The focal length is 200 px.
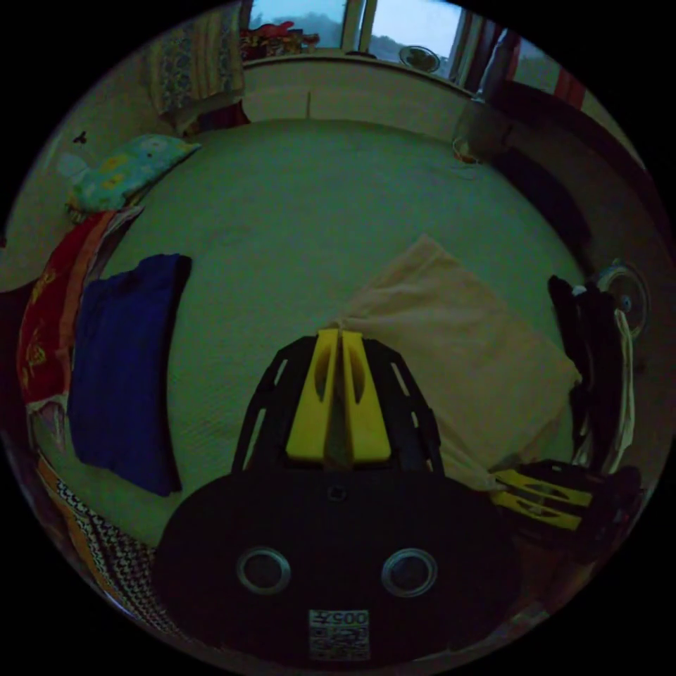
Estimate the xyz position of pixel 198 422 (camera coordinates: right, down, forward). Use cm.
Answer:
(-24.7, 13.5, 27.8)

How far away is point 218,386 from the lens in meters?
0.301

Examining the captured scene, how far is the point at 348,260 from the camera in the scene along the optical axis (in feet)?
1.336

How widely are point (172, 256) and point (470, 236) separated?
826 mm

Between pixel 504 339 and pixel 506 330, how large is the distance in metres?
0.030

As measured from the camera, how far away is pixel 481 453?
29.3 cm

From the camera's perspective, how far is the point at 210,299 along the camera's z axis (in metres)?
0.349

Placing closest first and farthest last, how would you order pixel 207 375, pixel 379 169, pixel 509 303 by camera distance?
pixel 207 375 < pixel 509 303 < pixel 379 169

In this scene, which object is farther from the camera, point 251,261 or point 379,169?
point 379,169

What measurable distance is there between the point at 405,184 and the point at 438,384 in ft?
2.367

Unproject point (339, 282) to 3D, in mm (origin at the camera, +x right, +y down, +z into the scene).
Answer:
(-3, -125, 386)

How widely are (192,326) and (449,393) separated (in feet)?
1.671

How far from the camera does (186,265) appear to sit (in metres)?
0.358

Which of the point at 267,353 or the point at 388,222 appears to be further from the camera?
the point at 388,222

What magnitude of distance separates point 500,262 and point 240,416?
0.795 metres

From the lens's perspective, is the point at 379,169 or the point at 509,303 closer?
the point at 509,303

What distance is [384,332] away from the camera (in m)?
0.350

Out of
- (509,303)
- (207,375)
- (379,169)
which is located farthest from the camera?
(379,169)

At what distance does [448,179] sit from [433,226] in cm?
54.8

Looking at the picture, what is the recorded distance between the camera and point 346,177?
21.49 inches

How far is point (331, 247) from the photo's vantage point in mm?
416

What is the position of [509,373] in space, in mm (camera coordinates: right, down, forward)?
(382, 66, 349)

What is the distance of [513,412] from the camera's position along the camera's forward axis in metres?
0.323
